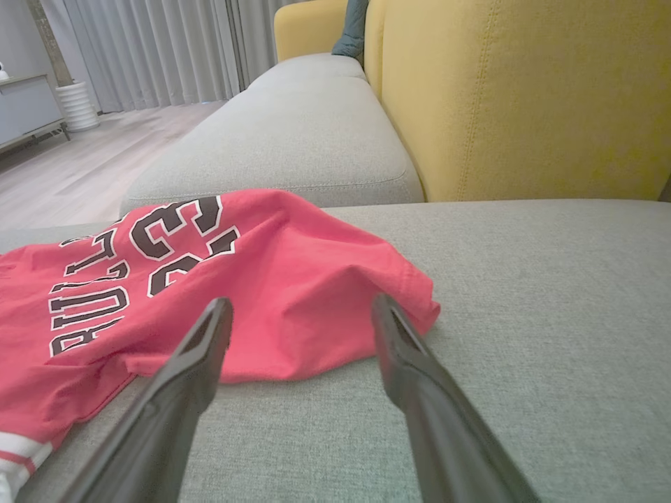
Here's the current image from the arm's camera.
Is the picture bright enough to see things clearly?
Yes, the scene is brightly and evenly lit.

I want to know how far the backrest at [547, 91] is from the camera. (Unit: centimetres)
roughly 44.5 centimetres

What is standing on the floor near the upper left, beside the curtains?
It is a white ribbed plant pot with a trunk rising from it.

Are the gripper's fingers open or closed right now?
Open

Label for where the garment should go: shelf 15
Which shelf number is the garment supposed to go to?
Shelf 15

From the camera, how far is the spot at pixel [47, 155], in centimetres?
roughly 225.2 centimetres

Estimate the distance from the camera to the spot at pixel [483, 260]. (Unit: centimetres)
roughly 29.2 centimetres

